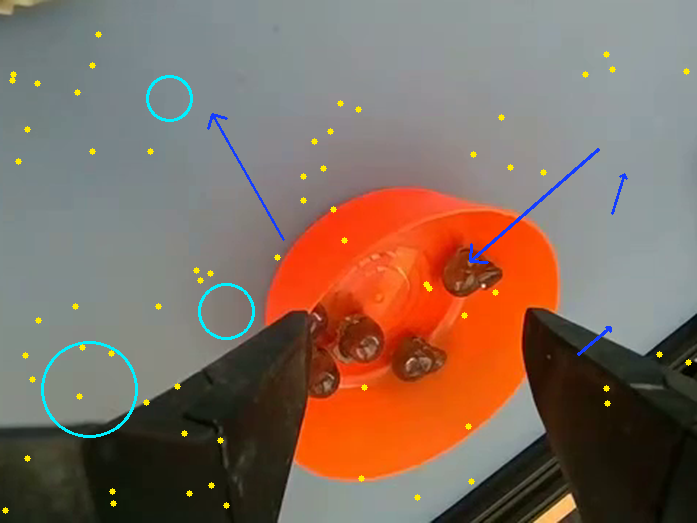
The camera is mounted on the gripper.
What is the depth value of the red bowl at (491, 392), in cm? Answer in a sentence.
Measured from the camera, the red bowl at (491, 392) is 20.3 centimetres away.
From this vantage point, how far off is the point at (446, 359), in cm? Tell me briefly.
The depth of the point at (446, 359) is 21.6 centimetres.
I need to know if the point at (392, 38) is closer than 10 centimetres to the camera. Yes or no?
no
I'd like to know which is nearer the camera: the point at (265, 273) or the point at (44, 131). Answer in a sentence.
Of the point at (265, 273) and the point at (44, 131), the camera is closer to the point at (44, 131).
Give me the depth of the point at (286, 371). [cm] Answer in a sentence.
The photo places the point at (286, 371) at a depth of 8.4 centimetres.
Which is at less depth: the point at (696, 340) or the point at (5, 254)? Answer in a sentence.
In the comparison between the point at (696, 340) and the point at (5, 254), the closer to the camera is the point at (5, 254).
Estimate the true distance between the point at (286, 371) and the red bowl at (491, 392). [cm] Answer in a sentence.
The segment joining the point at (286, 371) and the red bowl at (491, 392) has a length of 14.5 centimetres.
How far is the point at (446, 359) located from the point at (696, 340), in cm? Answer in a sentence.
distance from the point at (446, 359) to the point at (696, 340) is roughly 25.0 centimetres
